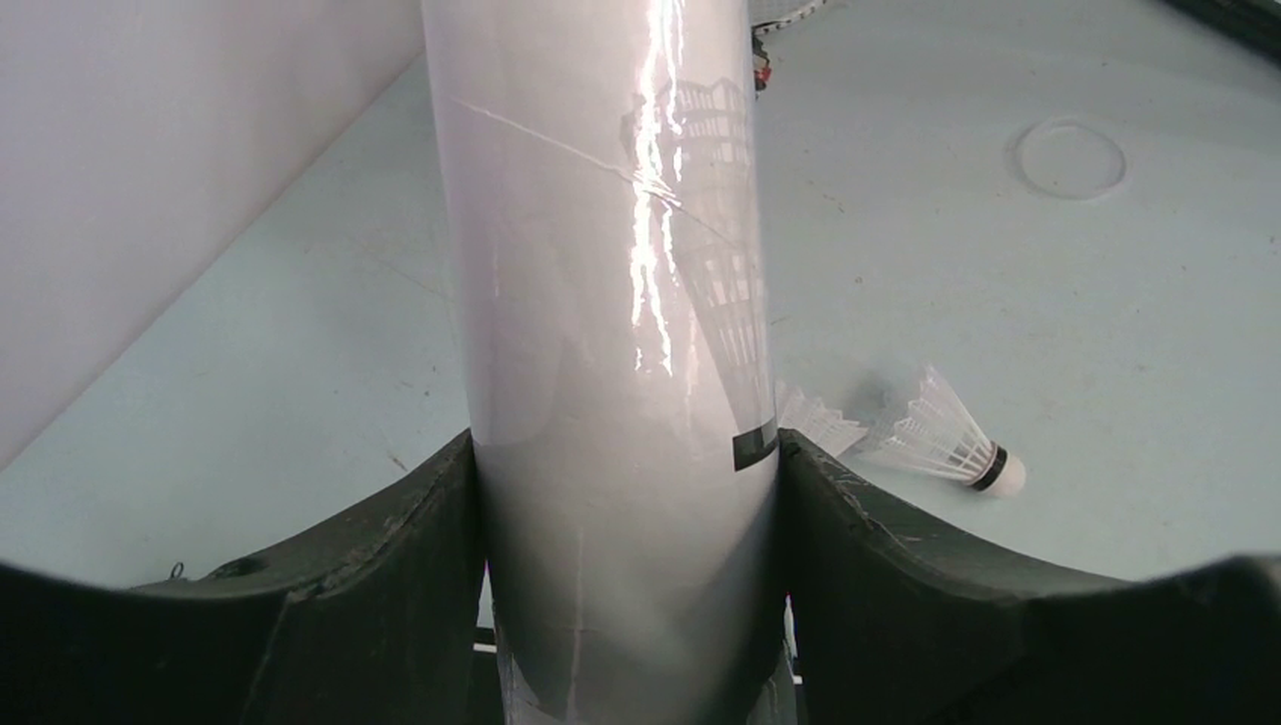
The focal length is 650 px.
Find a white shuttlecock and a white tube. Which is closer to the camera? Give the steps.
White shuttlecock: pixel (926, 438), depth ≈ 35.7 cm
White tube: pixel (594, 91), depth ≈ 10.4 cm
Depths: 10.4 < 35.7
Answer: white tube
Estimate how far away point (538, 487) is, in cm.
11.1
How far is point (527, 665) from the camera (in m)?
0.120
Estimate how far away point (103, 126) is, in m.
0.431
